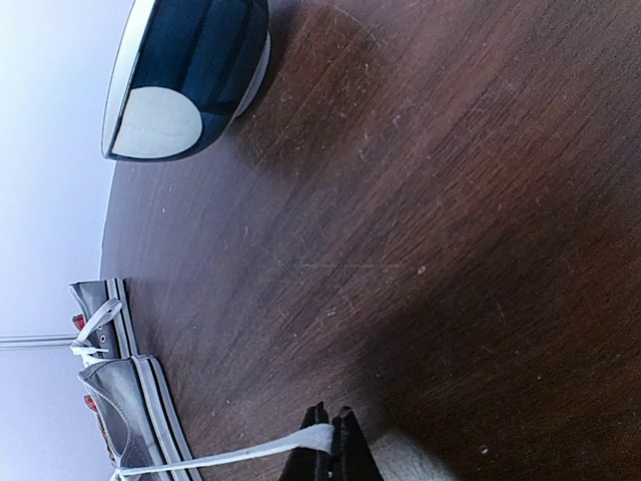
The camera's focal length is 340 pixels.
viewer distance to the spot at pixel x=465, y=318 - 7.7 cm
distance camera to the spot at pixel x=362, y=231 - 10.2 cm
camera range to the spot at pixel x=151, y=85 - 9.6 cm
